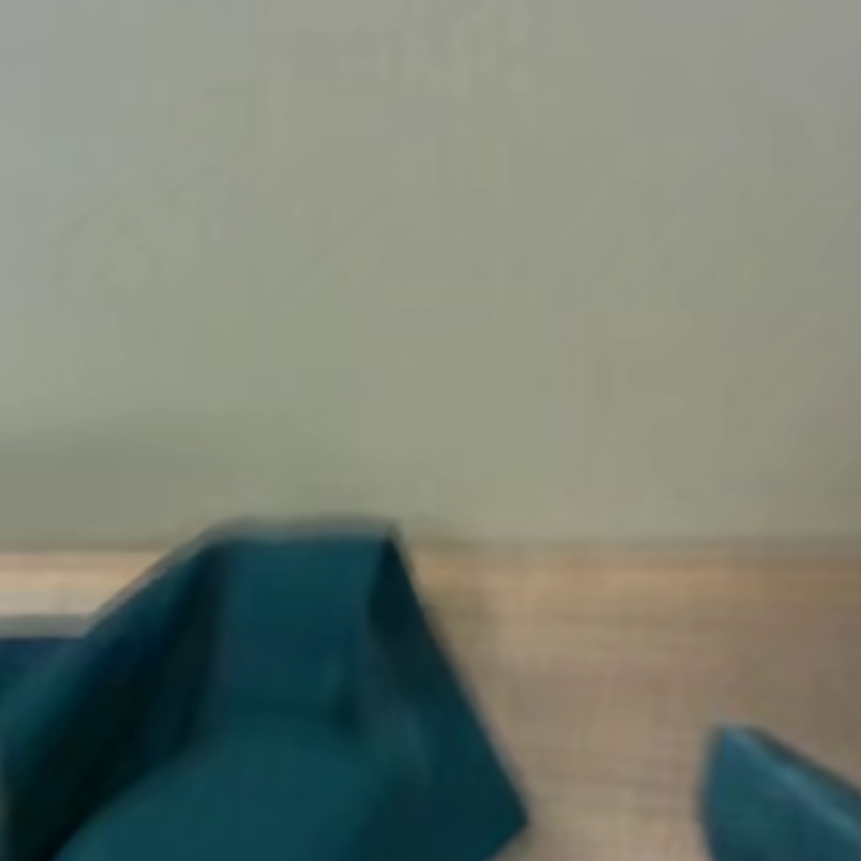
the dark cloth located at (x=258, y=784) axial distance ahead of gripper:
12.8 centimeters
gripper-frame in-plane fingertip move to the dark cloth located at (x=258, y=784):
3.6 centimeters left, then 13.5 centimeters down
